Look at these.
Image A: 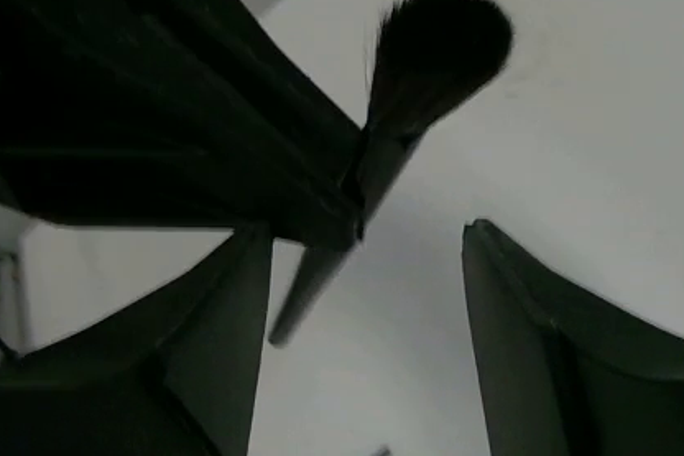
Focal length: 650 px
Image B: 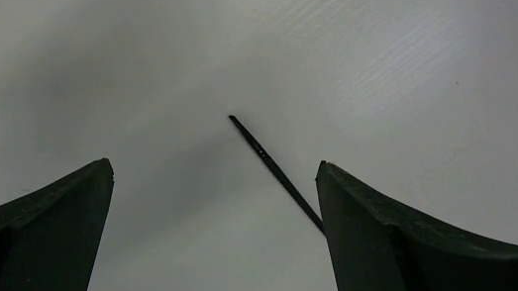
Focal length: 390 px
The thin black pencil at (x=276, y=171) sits 116 millimeters from the gripper's fingertips.
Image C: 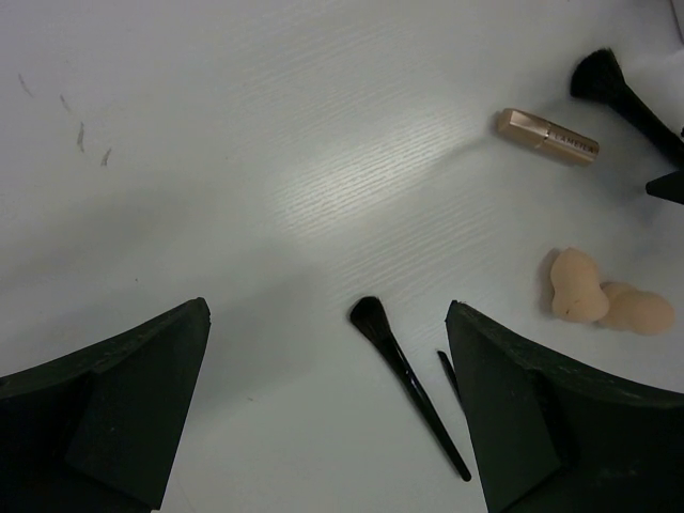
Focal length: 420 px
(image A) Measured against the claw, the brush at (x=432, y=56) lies right.
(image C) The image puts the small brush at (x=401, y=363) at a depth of 304 millimeters.
